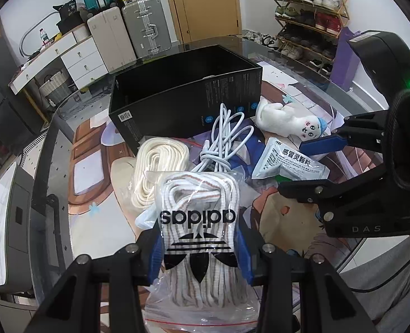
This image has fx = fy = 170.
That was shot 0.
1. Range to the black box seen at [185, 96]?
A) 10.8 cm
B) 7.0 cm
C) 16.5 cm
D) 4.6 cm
C)
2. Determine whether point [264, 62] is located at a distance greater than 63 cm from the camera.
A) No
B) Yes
A)
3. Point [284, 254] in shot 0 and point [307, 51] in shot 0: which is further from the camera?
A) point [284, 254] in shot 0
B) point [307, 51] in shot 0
B)
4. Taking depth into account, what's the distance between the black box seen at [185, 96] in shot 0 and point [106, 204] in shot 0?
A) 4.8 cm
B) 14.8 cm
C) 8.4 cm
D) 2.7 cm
B)
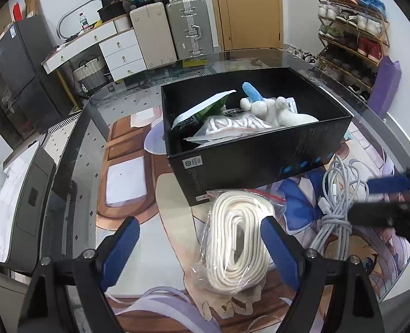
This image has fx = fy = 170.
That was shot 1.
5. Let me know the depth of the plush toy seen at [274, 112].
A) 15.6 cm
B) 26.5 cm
A)
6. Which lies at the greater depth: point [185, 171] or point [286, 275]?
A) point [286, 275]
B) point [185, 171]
B)
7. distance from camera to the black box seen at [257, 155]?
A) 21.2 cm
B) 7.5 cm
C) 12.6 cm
C)
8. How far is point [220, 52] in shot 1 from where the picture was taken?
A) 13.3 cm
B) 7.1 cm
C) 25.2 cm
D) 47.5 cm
D)
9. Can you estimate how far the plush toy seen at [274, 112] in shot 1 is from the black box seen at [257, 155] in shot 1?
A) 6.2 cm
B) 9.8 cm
A)
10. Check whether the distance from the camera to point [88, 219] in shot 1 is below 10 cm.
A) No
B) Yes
A)
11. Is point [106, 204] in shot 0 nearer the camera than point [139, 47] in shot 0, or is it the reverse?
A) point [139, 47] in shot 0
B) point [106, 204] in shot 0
B)
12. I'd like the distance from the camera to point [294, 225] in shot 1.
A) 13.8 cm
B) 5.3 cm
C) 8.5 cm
A)
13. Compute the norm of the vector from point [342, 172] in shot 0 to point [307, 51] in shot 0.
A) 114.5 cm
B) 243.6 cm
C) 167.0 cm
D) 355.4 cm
C)
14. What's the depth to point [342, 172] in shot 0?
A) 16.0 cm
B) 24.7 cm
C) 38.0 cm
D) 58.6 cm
A)
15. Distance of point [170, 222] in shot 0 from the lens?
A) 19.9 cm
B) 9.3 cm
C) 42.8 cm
B)
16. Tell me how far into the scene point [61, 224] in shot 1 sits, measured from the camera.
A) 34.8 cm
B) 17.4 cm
B)
